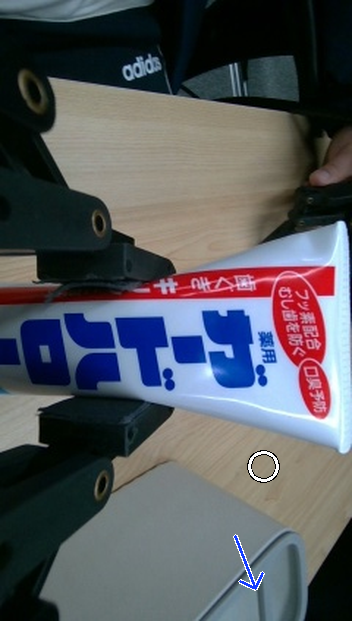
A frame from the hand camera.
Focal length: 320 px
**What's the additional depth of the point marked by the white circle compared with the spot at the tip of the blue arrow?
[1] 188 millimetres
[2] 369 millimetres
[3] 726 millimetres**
1

